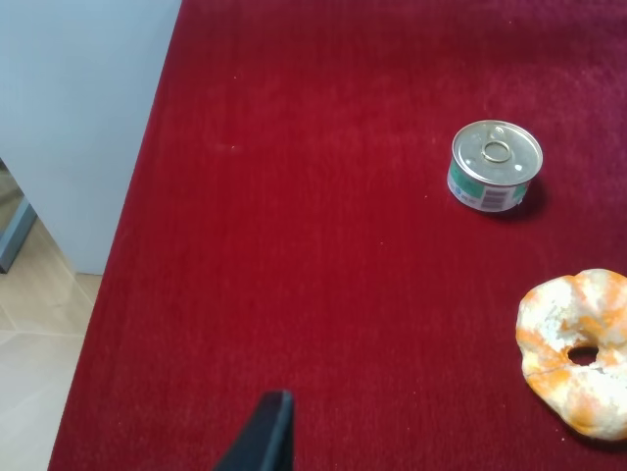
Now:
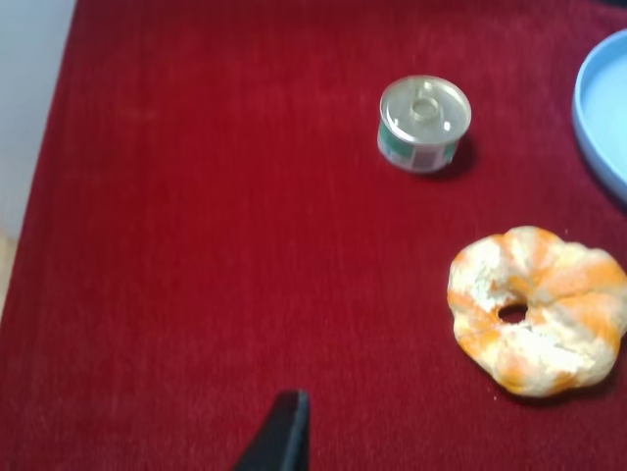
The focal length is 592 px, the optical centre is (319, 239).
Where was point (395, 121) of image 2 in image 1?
[466, 162]
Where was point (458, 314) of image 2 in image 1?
[527, 352]
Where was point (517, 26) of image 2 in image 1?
[589, 77]
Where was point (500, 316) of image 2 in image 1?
[569, 357]
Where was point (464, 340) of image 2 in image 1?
[533, 379]
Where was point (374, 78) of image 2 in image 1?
[445, 121]
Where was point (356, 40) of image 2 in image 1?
[428, 86]
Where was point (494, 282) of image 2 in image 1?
[564, 321]
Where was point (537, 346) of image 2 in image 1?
[608, 388]
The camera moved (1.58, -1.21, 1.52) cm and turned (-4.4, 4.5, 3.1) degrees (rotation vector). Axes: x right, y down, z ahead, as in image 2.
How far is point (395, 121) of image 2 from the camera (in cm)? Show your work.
Match in image 1: (466, 162)
Lens distortion: small
Corrected for the turn = (466, 162) rotated by (4.4, -4.5, -3.1) degrees = (414, 110)
Disparity in x = 414 - 395 = 19 px
Pixels from centre = 414 - 319 = 95 px
Depth = (focal length * move right - pixels from centre * move ahead) / disparity = (592 * 1.58 - 95 * 1.52) / 19 = (935.36 - 144.4) / 19 = 790.96 / 19 = 41.6 cm
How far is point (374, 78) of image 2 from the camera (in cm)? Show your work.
Match in image 1: (445, 121)
Lens distortion: small
Corrected for the turn = (445, 121) rotated by (4.4, -4.5, -3.1) degrees = (391, 69)
Disparity in x = 391 - 374 = 17 px
Pixels from centre = 391 - 319 = 72 px
Depth = (focal length * move right - pixels from centre * move ahead) / disparity = (592 * 1.58 - 72 * 1.52) / 17 = (935.36 - 109.44) / 17 = 825.92 / 17 = 48.6 cm
